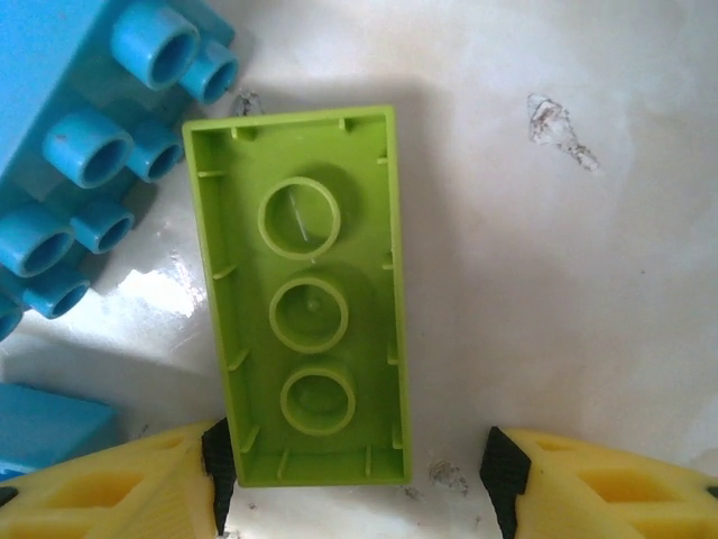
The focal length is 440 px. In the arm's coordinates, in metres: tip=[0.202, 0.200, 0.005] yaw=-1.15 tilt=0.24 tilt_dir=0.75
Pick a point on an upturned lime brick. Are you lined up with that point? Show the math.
Upturned lime brick: at (309, 297)
Going straight down, the gripper lands at: (362, 441)
Gap right in the picture ≈ -0.009 m
Gap up in the picture ≈ 0.035 m
Picture right, in the arm's axes = (cos(yaw), sin(yaw)) = (cos(-1.15), sin(-1.15)) = (0.408, -0.913)
Picture up, in the arm's axes = (-sin(yaw), cos(yaw)) = (0.913, 0.408)
Move = gap right × picture right + gap up × picture up = -0.009 × (0.408, -0.913) + 0.035 × (0.913, 0.408) = (0.028, 0.022) m
Goal = tip + move = (0.202, 0.200) + (0.028, 0.022) = (0.230, 0.222) m
Distance to move = √(0.028² + 0.022²) = 0.036 m
Lined up (within 0.02 m)? 0.036 ≥ 0.02, so no
